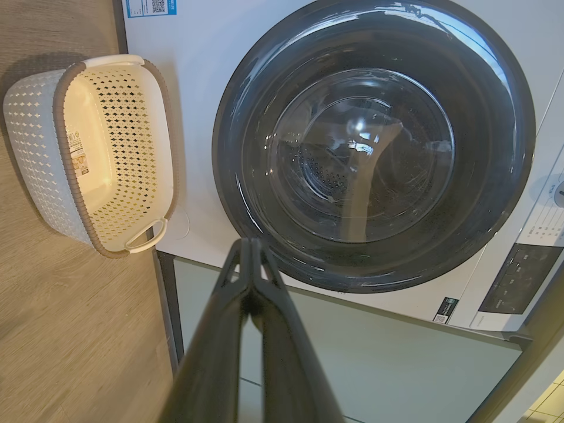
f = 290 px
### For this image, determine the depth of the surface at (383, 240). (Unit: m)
I'd estimate 0.56 m.

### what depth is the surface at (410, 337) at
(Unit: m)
About 0.68 m from the camera.

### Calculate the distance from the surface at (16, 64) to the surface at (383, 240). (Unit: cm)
~68 cm

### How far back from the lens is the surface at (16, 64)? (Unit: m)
Looks like 0.38 m.

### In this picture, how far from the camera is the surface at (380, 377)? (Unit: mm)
That's 768 mm.

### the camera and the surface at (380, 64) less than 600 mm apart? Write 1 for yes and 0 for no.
1

